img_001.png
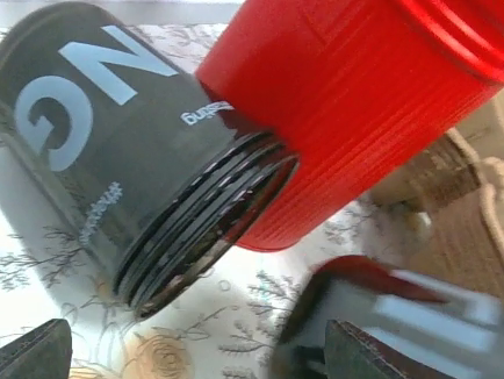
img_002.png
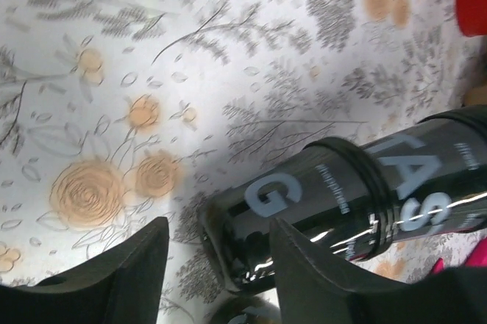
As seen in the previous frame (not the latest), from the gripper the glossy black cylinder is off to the left.
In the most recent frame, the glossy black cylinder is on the right.
